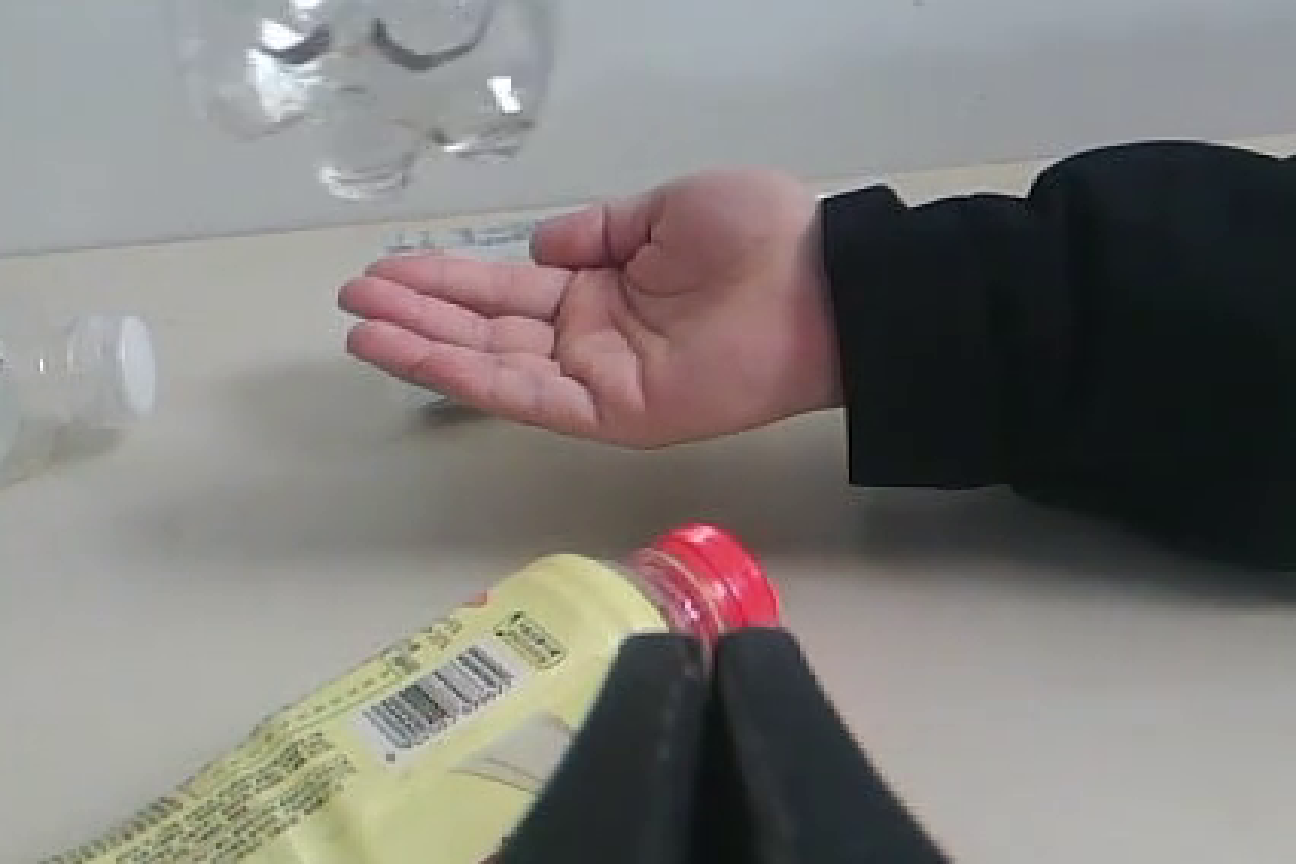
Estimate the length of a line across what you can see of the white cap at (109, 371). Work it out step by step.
Physical size ≈ 3.0 cm
Edge pixels: (74, 375), (155, 366)
Size in the image = √((155 − 74)² + (375 − 366)²) = 81 px
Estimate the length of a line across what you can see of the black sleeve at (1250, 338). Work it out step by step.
Physical size ≈ 10.6 cm
Edge pixels: (1245, 152), (1256, 560)
Size in the image = √((1256 − 1245)² + (560 − 152)²) = 408 px
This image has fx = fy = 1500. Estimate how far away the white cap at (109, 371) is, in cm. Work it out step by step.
Distance = focal length × physical size / size in the image = 1500 × 3.0 / 81 = 55.6 cm
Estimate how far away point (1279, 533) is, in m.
0.382
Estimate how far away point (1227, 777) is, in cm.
36.7
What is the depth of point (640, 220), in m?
0.427
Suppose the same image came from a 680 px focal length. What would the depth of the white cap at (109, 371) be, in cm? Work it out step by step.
Distance = focal length × physical size / size in the image = 680 × 3.0 / 81 = 25.2 cm
